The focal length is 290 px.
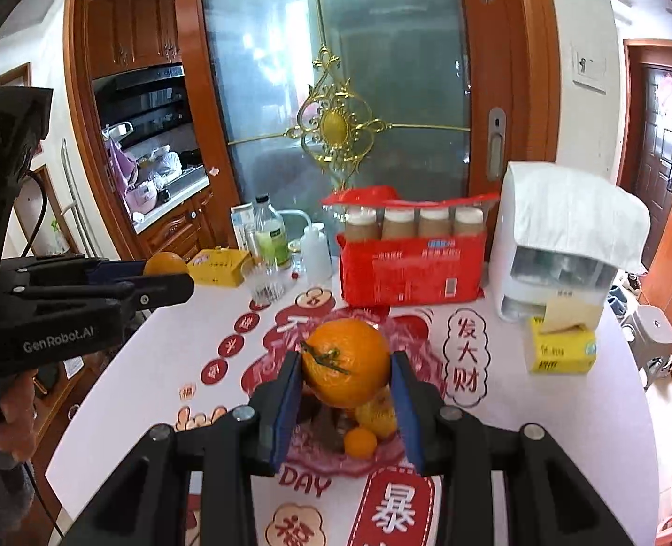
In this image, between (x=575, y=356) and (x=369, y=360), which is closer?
(x=369, y=360)

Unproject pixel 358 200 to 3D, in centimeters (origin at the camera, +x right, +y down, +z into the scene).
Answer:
(3.8, -12.7, 49.4)

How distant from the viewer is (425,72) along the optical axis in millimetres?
450

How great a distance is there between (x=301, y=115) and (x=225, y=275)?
0.43 metres

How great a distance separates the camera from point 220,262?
71.2 centimetres

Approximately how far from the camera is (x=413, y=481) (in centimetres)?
29.3

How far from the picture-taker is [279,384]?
0.09 m

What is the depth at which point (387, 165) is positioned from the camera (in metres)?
0.60

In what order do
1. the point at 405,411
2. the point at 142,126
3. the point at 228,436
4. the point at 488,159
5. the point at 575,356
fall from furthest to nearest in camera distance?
the point at 142,126 > the point at 488,159 > the point at 575,356 > the point at 405,411 > the point at 228,436

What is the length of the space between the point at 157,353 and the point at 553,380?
791 millimetres

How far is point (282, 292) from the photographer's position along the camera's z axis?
2.129 ft

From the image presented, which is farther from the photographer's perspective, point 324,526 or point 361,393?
point 324,526

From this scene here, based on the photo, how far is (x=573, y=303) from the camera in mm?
348

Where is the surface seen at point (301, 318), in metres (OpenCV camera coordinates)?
(-0.070, 0.092, 0.576)

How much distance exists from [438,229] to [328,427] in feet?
1.21

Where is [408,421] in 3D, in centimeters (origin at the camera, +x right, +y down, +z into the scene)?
(2.2, 4.7, 7.9)

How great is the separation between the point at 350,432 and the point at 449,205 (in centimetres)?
39.9

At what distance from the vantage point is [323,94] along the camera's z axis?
53.8 centimetres

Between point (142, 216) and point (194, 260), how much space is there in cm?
78.6

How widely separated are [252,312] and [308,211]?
0.30 m

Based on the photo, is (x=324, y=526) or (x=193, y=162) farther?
(x=193, y=162)

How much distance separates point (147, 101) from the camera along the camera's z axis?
1444mm

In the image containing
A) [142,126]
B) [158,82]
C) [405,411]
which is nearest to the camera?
[405,411]
